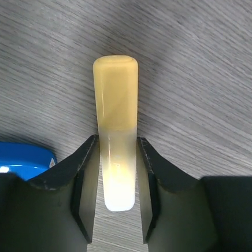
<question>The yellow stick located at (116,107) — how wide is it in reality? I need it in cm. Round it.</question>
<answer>2</answer>
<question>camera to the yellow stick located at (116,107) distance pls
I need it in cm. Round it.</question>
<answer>12</answer>
